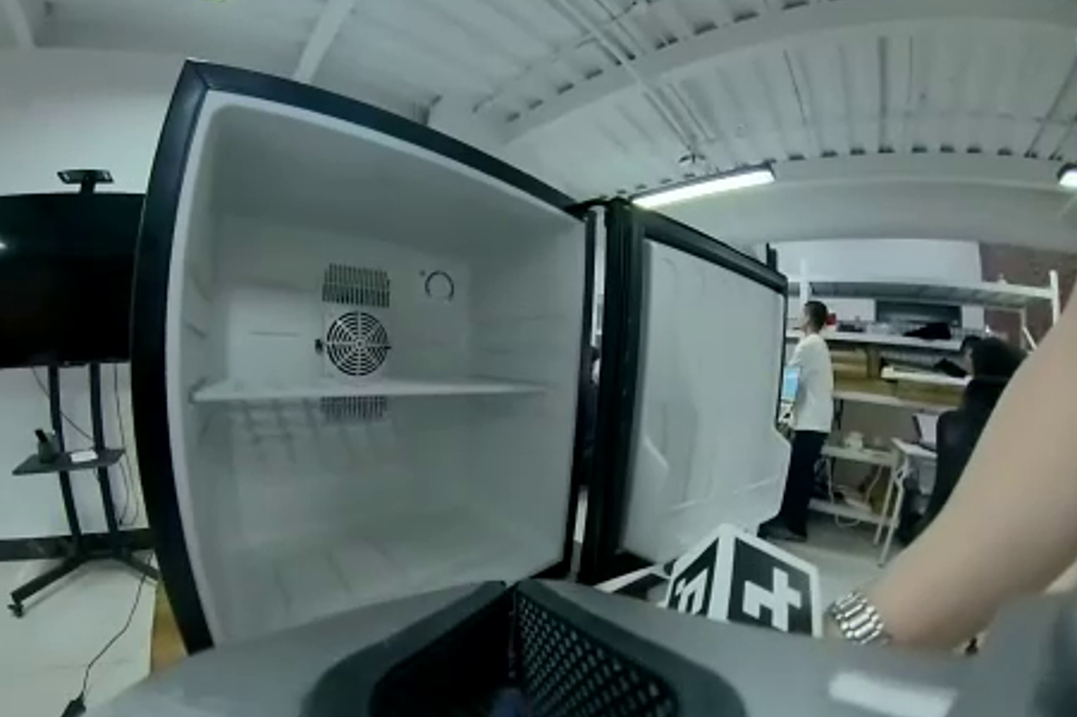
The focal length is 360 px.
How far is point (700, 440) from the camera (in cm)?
47.8
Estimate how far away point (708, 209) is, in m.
2.967
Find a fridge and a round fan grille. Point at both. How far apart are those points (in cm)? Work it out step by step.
Fridge: at (371, 409), depth ≈ 47.0 cm
Round fan grille: at (354, 340), depth ≈ 43.0 cm
Gap in the image plane ≈ 8.8 cm
Depth gap = 47.0 − 43.0 = 4.0 cm
Total distance = √(gap in the image plane² + depth gap²) = √(8.8² + 4.0²) = 9.7 cm
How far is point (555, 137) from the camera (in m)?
2.452
